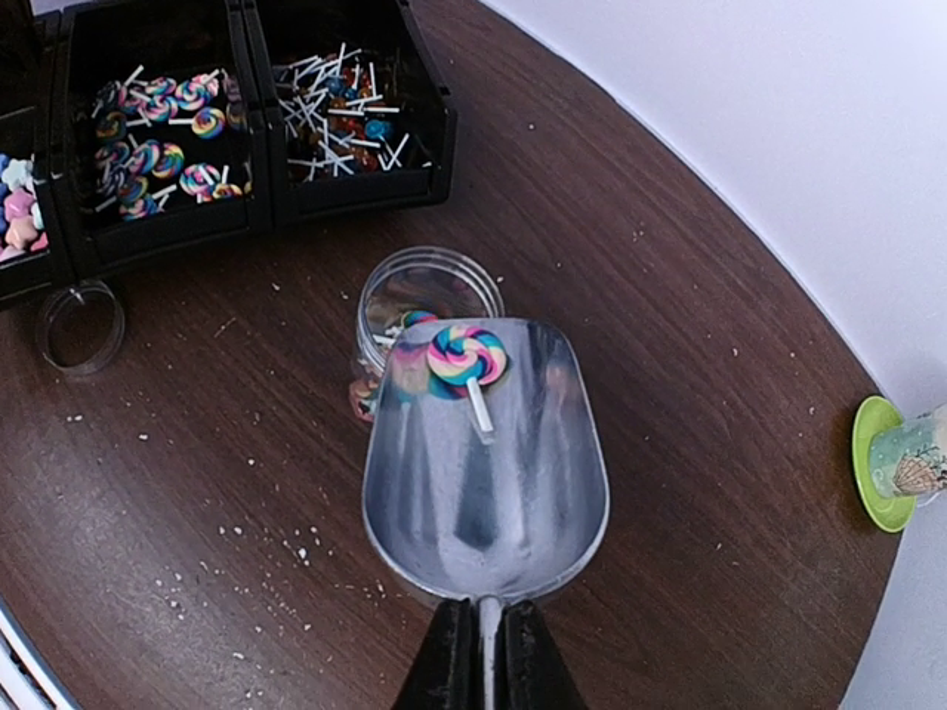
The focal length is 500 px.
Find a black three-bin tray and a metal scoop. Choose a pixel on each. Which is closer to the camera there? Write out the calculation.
Black three-bin tray: at (110, 33), depth ≈ 21.6 cm
Metal scoop: at (484, 518), depth ≈ 12.0 cm
Comparison: 12.0 < 21.6
Answer: metal scoop
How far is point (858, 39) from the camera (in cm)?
29.5
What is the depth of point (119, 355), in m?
0.266
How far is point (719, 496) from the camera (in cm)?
35.3
